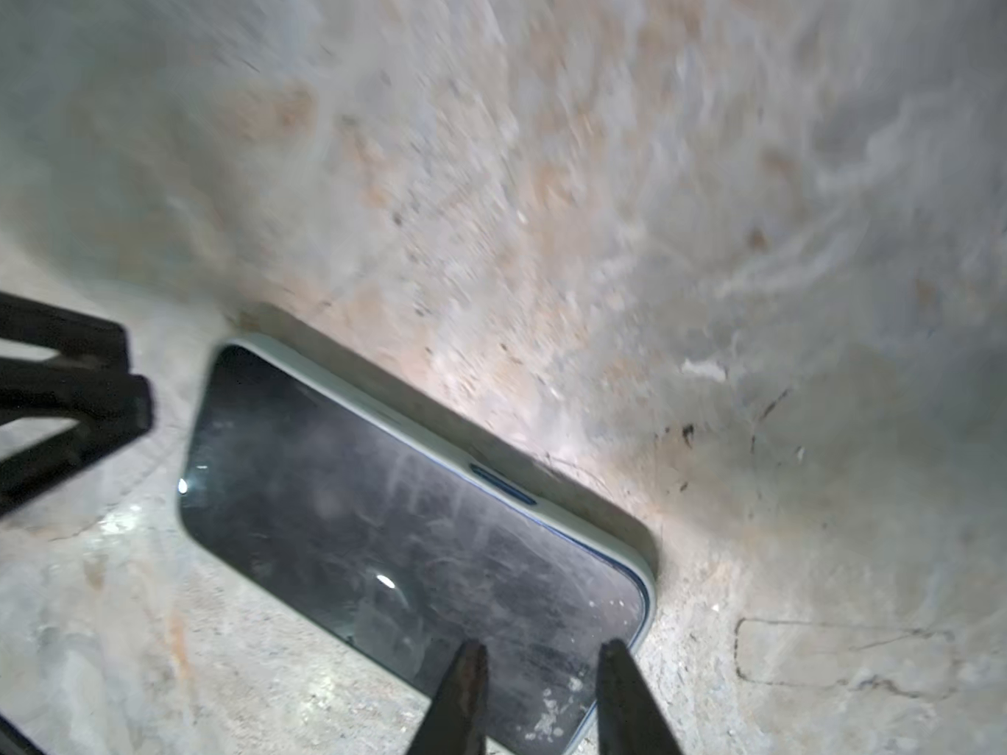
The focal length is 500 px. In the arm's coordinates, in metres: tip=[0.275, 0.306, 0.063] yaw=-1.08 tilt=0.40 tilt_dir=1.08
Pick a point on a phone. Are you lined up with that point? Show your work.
Phone: pixel (418, 554)
Going straight down, the gripper lands at: (570, 555)
Offset right in the image ≈ -0.047 m
Offset up in the image ≈ -0.005 m
Image right, in the arm's axes = (cos(yaw), sin(yaw)) = (cos(-1.08), sin(-1.08)) = (0.471, -0.882)
Image up, in the arm's axes = (-sin(yaw), cos(yaw)) = (0.882, 0.471)
Move = offset right * image right + offset up * image up = -0.047 * (0.471, -0.882) + (-0.005) * (0.882, 0.471) = (-0.027, 0.039) m
New position = tip + move = (0.275, 0.306) + (-0.027, 0.039) = (0.248, 0.345) m
Distance to move = sqrt((-0.027)^2 + 0.039^2) = 0.047 m
Lined up (within 0.02 m)? 0.047 >= 0.02, so no
